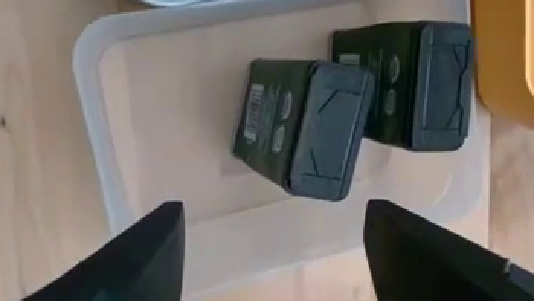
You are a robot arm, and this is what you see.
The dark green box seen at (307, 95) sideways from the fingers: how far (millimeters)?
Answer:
right: 23
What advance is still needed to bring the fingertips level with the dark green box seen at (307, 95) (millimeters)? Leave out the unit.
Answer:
104
